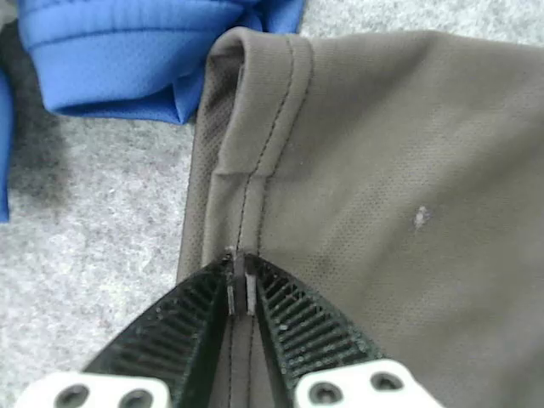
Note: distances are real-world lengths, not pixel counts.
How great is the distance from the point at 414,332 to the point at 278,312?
5.6 centimetres

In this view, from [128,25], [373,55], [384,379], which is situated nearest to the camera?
[384,379]

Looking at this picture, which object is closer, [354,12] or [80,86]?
[80,86]

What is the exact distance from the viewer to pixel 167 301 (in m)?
0.097

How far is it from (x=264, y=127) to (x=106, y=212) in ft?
0.200

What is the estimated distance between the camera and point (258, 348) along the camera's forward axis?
0.411ft

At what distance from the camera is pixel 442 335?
127 mm

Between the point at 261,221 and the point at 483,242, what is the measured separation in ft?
0.244

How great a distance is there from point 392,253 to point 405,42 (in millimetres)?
66

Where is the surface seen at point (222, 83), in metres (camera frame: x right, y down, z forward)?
(-0.013, -0.036, 0.119)

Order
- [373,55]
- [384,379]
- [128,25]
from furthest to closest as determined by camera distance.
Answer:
1. [373,55]
2. [128,25]
3. [384,379]

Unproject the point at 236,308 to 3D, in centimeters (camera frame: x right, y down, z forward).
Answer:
(-0.8, 3.4, 12.2)

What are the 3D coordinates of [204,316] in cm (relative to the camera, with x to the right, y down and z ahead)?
(-1.5, 2.9, 9.7)

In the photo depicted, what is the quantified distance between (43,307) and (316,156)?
0.104 metres

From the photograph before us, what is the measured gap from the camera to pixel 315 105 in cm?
11.9

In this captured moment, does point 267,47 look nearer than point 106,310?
Yes

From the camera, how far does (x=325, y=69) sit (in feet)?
0.378

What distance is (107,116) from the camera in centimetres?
11.8

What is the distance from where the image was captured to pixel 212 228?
12.1 centimetres

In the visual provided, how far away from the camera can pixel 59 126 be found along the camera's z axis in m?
0.131

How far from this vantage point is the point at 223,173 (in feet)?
0.389

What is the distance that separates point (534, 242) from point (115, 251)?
0.461ft

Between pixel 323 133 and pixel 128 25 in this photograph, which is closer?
pixel 128 25
